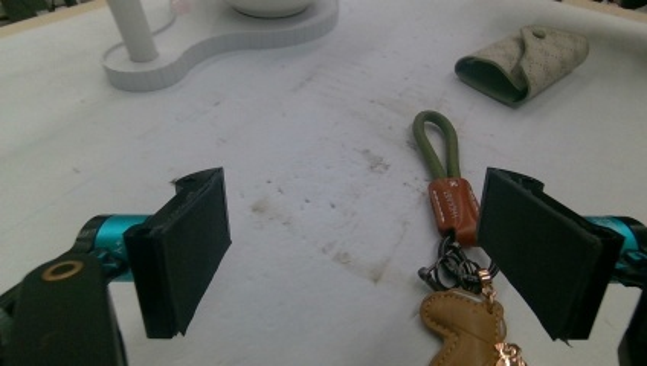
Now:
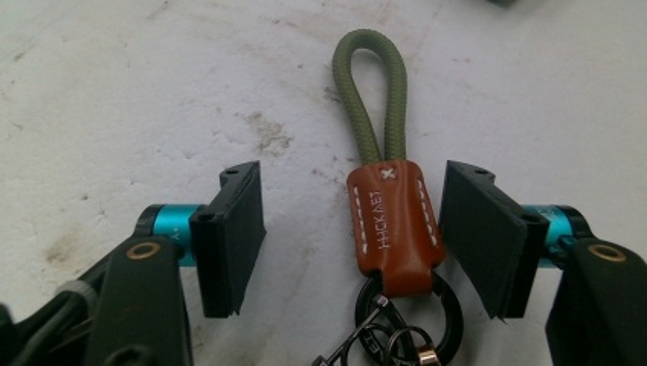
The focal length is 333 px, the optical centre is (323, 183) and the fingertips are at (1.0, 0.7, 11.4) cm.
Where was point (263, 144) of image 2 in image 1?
[372, 166]
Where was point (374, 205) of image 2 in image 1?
[447, 197]
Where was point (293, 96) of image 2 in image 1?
[387, 143]
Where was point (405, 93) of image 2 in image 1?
[457, 147]
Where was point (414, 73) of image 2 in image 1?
[460, 139]
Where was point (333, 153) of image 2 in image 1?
[415, 175]
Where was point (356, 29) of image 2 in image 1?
[424, 110]
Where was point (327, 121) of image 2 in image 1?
[409, 158]
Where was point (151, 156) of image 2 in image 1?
[305, 165]
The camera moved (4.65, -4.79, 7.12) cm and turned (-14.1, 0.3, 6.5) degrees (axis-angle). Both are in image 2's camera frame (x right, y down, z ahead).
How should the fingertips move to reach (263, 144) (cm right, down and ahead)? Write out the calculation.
Match in image 1: (372, 166)
Lens distortion: small
With the camera's turn undone = (372, 166) rotated by (14.1, -0.3, -6.5) degrees = (365, 76)
Disparity in x = 365 - 263 = 102 px
Pixels from centre = 365 - 323 = 42 px
Depth = (focal length * move right - pixels from centre * move ahead) / disparity = (333 * 4.65 - 42 * 7.12) / 102 = (1548.45 - 299.04) / 102 = 1249.41 / 102 = 12.2 cm
Right of the camera = (x - centre x) * depth / focal length = (263 - 323) * 12.2 / 333 = -2.2 cm
Down from the camera = (y - centre y) * depth / focal length = (144 - 183) * 12.2 / 333 = -1.4 cm
From the fingertips = (right, down, depth) - fingertips = (-2.2, -1.4, 12.2) - (1.0, 0.7, 11.4) = (-3.2, -2.1, 0.8) cm
Would closing now pinch that exact spot? no
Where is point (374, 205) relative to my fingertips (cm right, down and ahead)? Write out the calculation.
Match in image 1: (447, 197)
Lens distortion: small
With the camera's turn undone = (447, 197) rotated by (14.1, -0.3, -6.5) degrees = (444, 100)
Disparity in y = 100 - 205 = -105 px
Pixels from centre = 100 - 183 = -83 px
Depth = (focal length * move down - pixels from centre * move ahead) / disparity = (333 * (-4.79) - (-83) * 7.12) / (-105) = (-1595.07 - (-590.96)) / (-105) = -1004.11 / (-105) = 9.6 cm
Right of the camera = (x - centre x) * depth / focal length = (374 - 323) * 9.6 / 333 = 1.5 cm
Down from the camera = (y - centre y) * depth / focal length = (205 - 183) * 9.6 / 333 = 0.6 cm
From the fingertips = (right, down, depth) - fingertips = (1.5, 0.6, 9.6) - (1.0, 0.7, 11.4) = (0.5, -0.1, -1.8) cm
Would closing now pinch that exact spot? yes
